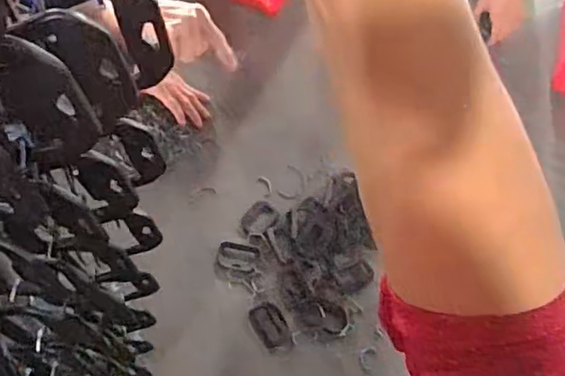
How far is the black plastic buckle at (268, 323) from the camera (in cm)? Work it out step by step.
Opposite edges: (263, 301), (287, 349)
Physical span ~ 7.4 cm
Span in the image = sqrt((287 - 263)**2 + (349 - 301)**2) = 54 px
Focal length ~ 600 px
Distance from the camera = focal length * physical span / span in the image = 600 * 7.4 / 54 = 82.2 cm
